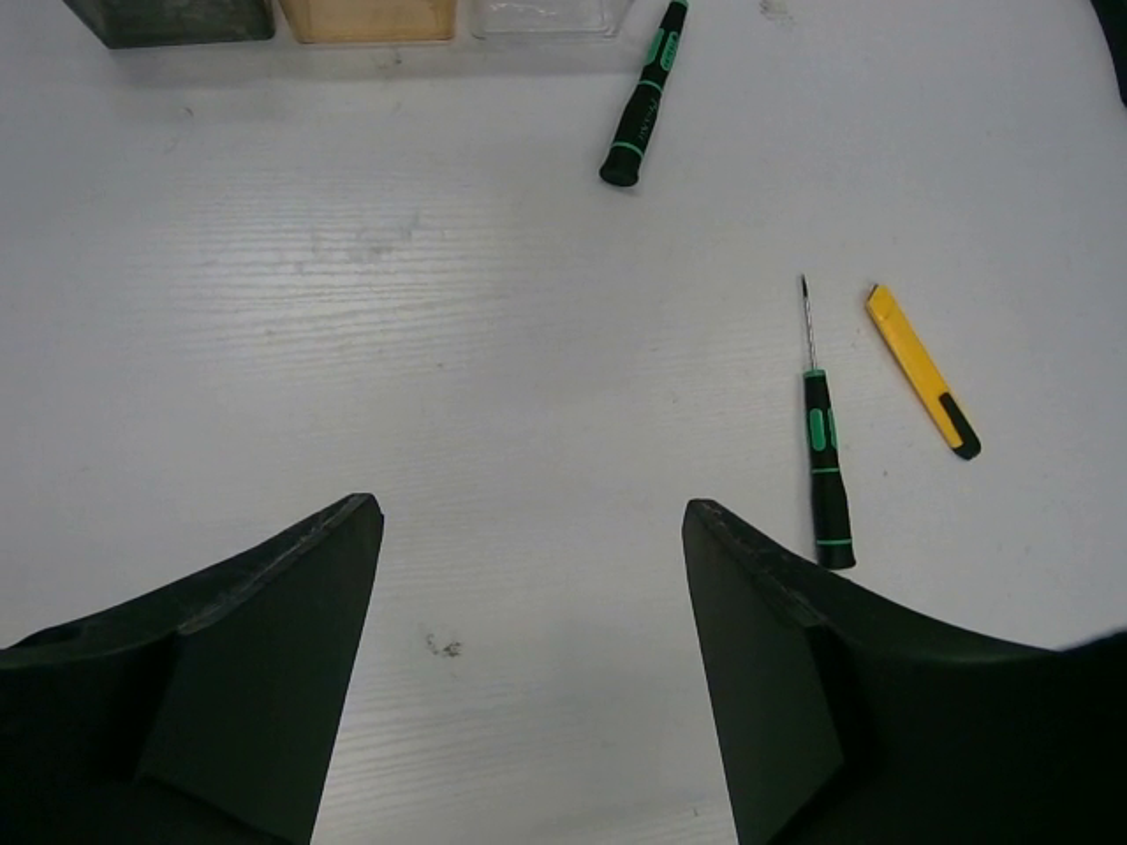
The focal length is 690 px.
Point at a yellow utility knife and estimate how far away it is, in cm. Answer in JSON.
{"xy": [893, 326], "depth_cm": 34.2}
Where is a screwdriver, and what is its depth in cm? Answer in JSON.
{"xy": [828, 488], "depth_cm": 33.2}
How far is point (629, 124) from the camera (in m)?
0.32
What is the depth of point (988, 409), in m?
0.36
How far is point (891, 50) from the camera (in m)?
0.36
